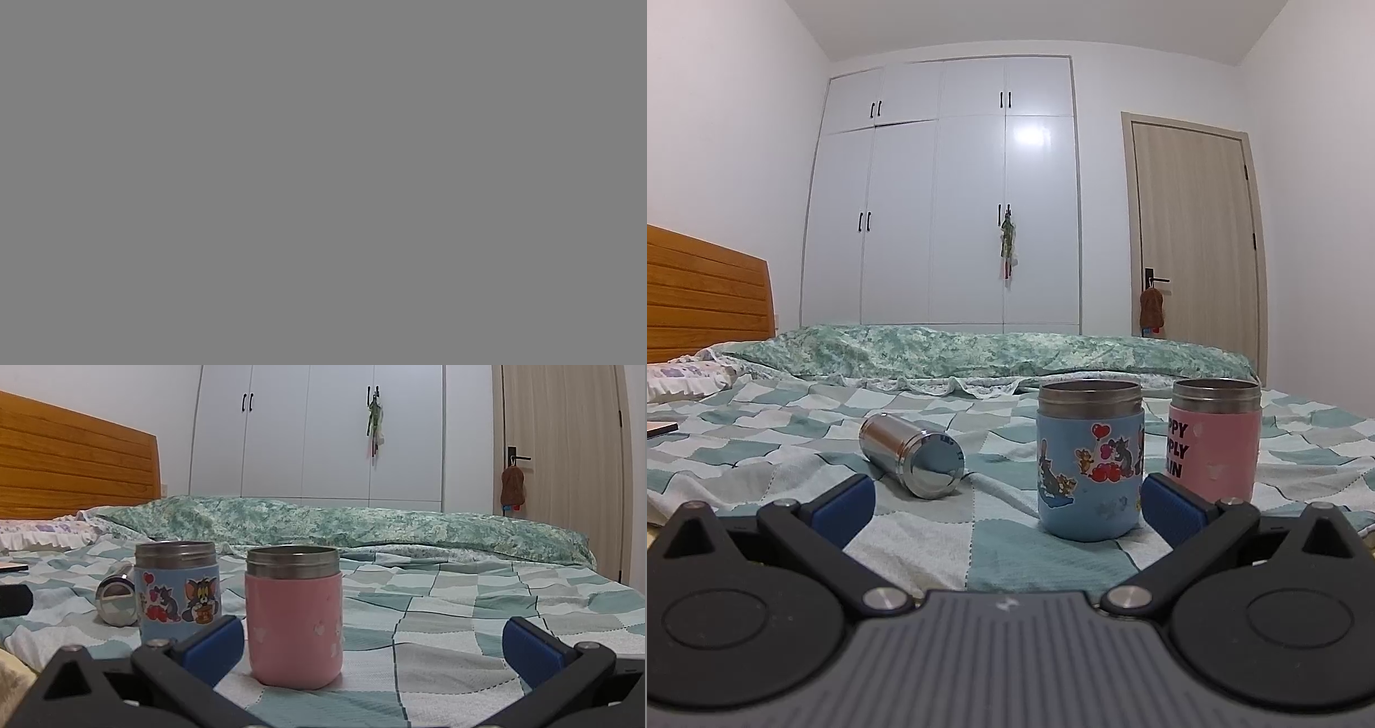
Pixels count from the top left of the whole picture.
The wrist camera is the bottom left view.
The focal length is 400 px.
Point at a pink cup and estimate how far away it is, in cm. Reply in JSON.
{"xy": [294, 615], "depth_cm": 29.7}
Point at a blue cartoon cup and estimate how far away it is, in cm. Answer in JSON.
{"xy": [178, 588], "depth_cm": 30.2}
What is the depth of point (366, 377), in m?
2.447
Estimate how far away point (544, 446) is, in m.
2.283
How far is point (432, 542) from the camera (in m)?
1.152
